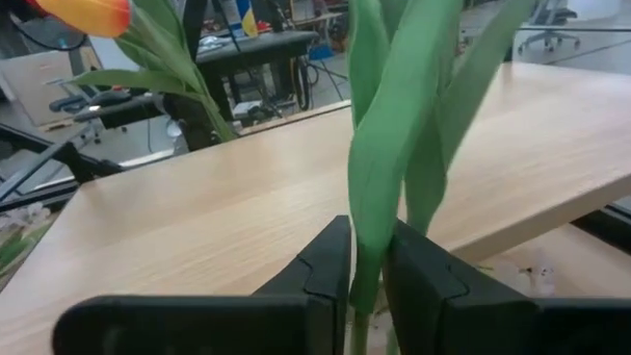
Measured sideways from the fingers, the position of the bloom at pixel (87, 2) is 14 cm to the left.
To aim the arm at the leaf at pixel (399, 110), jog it 1 cm to the right and 4 cm up.
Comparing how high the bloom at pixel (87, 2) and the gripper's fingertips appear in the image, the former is higher.
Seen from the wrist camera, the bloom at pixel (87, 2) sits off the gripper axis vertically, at 8 cm up.
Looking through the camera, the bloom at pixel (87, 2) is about 17 cm away.
